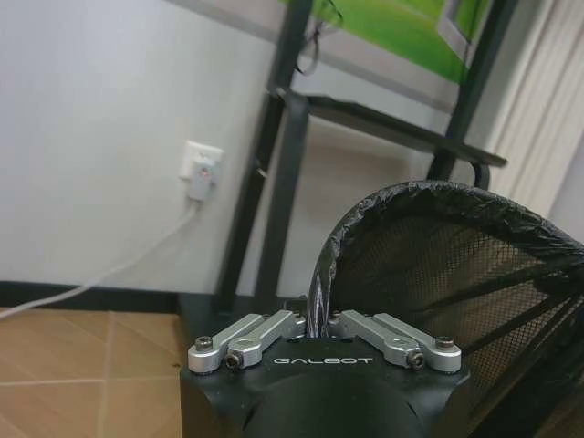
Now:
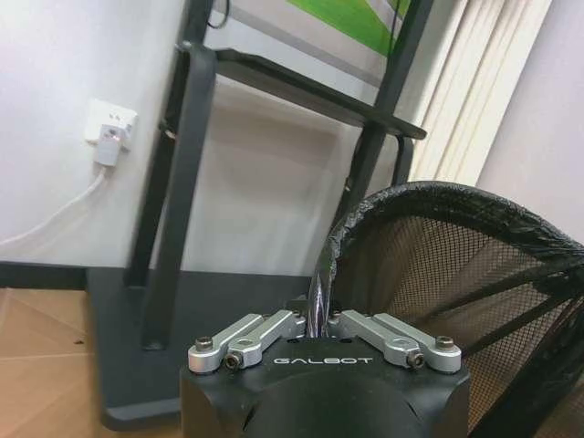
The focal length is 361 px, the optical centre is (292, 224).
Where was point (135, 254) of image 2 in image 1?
[224, 282]
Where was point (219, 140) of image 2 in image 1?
hidden
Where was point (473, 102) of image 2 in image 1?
[549, 125]
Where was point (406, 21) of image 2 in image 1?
[480, 50]
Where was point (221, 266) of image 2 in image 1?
[294, 292]
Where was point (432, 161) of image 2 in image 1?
[506, 188]
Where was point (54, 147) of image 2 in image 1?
[154, 184]
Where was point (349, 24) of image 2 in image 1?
[420, 55]
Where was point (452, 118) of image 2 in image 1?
[527, 142]
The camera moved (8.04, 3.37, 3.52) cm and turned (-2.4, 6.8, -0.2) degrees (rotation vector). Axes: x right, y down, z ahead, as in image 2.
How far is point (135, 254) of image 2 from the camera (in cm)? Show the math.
Match in image 1: (224, 282)
Lens distortion: small
Without the rotation = (224, 282) rotated by (2.4, -6.8, 0.2) degrees = (179, 268)
Shift in x = 179 - 135 = 44 px
Pixels from centre = 179 - 292 = -113 px
Depth = (focal length * move right - pixels from centre * move ahead) / shift = (361 * 8.04 - (-113) * 3.52) / 44 = (2902.44 - (-397.76)) / 44 = 3300.2 / 44 = 75.0 cm
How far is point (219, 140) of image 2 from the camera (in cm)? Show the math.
Match in image 1: hidden, so can't triangulate
Estimated depth: about 88.4 cm
